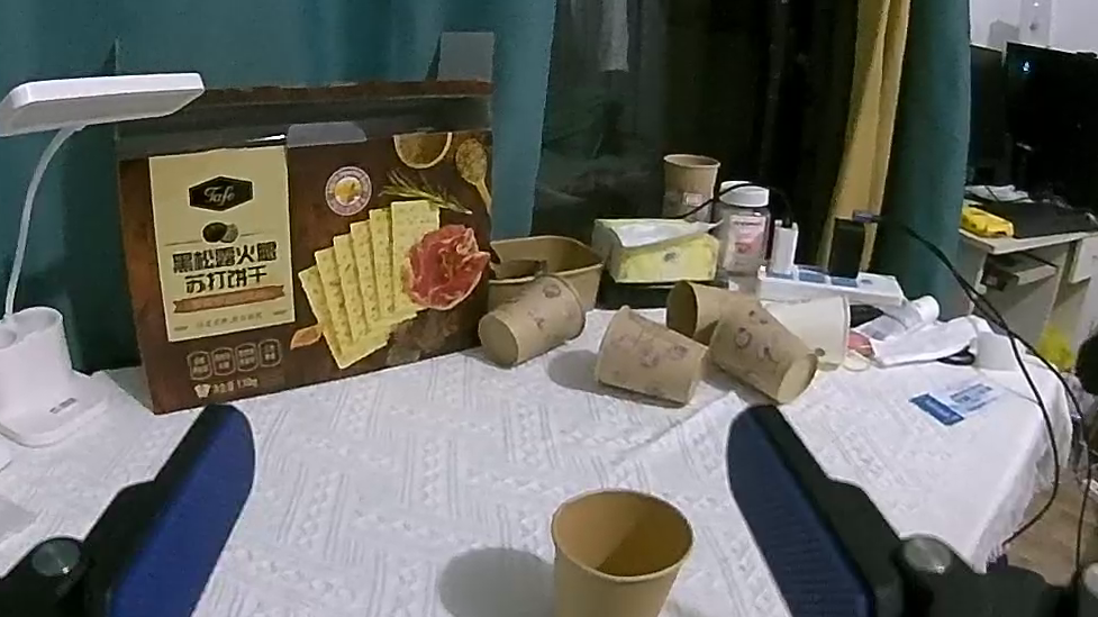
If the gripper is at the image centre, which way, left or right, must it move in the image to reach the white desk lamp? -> Left.
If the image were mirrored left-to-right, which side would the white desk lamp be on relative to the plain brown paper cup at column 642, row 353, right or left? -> Right.
